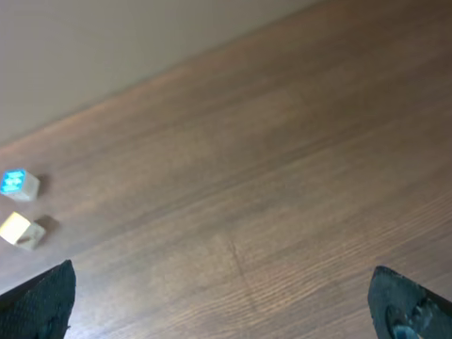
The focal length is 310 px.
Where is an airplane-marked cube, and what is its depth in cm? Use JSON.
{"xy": [19, 188], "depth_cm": 39.2}
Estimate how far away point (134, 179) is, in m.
0.40
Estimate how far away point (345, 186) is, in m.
0.34
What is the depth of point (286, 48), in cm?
46.7
